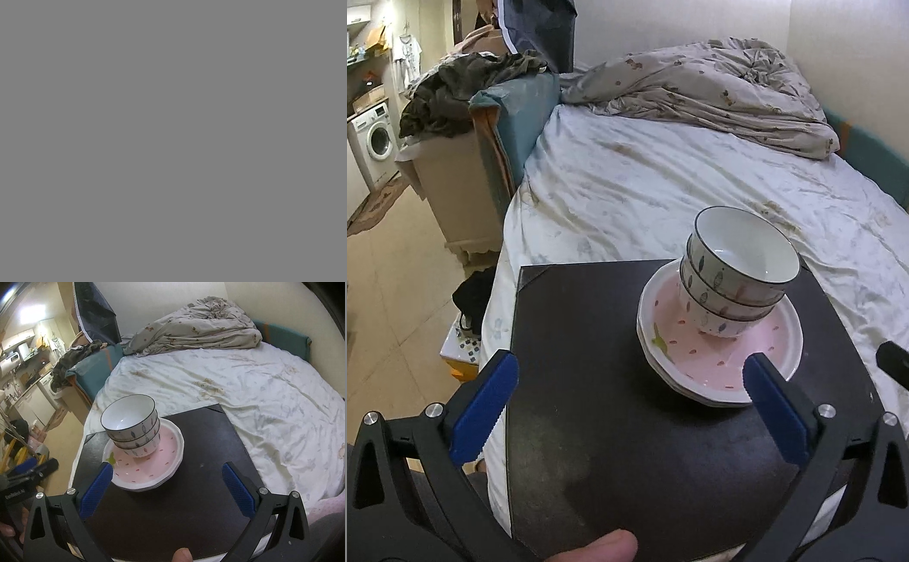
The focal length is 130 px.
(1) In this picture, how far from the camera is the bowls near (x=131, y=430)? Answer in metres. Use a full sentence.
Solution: Looking through the camera, the bowls near (x=131, y=430) is about 0.219 m away.
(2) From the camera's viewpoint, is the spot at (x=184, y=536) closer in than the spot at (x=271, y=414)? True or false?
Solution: True.
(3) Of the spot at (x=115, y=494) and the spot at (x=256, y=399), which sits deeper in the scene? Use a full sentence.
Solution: When the spot at (x=115, y=494) and the spot at (x=256, y=399) are compared by camera distance, the farther is the spot at (x=256, y=399).
